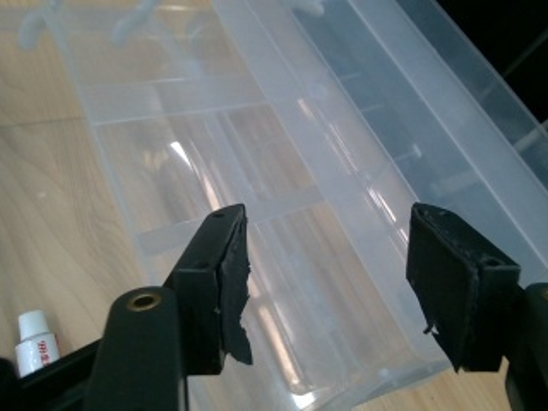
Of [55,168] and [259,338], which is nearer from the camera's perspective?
[259,338]

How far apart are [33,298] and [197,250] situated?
0.245 m

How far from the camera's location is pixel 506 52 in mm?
1720

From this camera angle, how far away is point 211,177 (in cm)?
34.9

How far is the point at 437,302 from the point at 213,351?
0.049 meters

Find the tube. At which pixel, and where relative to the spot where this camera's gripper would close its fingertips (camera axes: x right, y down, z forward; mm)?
(33, 343), offset (-160, 76, 120)

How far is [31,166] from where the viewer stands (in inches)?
12.16

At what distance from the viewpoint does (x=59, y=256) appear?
0.282 m

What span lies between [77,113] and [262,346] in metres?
0.261

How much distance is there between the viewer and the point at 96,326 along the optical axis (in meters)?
0.267

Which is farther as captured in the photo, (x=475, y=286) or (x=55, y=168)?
(x=55, y=168)

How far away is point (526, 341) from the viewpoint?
0.194ft

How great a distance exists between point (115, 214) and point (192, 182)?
0.070 metres

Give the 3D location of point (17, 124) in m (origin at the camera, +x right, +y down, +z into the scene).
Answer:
(-0.213, -0.068, 0.324)

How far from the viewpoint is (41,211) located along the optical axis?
29.4 cm

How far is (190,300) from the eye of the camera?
70 millimetres

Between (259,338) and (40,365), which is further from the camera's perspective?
(259,338)

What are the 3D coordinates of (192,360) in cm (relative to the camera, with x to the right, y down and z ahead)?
(-1.5, 3.0, 7.2)
